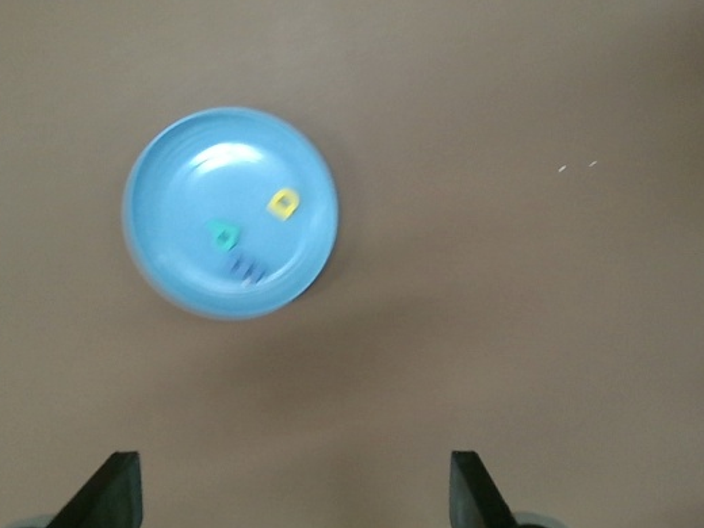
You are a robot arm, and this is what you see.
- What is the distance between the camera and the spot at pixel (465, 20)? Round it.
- The spot at pixel (465, 20) sits about 0.50 metres away.
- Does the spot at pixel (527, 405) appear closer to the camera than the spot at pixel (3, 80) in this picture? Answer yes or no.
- No
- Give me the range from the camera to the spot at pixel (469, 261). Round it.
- 0.55 metres.
